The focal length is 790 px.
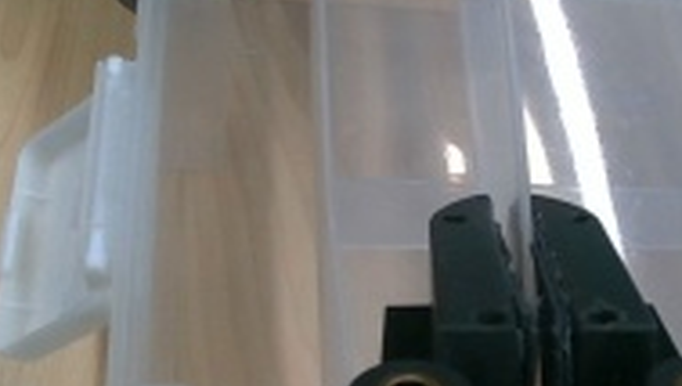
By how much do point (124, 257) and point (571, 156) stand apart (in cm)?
11.8

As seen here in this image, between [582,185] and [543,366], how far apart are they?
0.132 metres

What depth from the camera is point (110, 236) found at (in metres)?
0.186

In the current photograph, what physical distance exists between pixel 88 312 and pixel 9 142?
0.467 ft

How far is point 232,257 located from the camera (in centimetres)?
29.7

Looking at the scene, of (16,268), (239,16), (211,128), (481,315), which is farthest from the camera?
(239,16)

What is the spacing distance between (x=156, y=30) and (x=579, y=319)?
16.9cm

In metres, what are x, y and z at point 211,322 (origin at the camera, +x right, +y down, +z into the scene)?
(-0.044, 0.046, 0.282)

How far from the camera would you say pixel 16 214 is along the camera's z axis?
0.235 metres

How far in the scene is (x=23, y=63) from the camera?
33.0cm

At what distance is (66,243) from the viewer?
0.216m

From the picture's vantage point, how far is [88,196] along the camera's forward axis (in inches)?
7.58

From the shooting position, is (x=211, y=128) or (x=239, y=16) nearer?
(x=211, y=128)

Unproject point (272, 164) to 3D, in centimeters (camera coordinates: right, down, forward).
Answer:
(-2.6, -1.1, 32.0)

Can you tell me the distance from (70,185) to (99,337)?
0.221ft

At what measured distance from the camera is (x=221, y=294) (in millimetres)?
288

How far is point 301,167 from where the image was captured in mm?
319

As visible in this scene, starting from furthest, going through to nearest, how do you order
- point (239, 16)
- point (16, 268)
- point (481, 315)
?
point (239, 16) > point (16, 268) > point (481, 315)

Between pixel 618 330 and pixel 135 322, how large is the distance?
4.93 inches

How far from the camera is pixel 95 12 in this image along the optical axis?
348mm

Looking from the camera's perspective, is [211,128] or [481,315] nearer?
[481,315]

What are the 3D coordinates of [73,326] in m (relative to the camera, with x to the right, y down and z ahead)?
(-0.064, 0.032, 0.199)
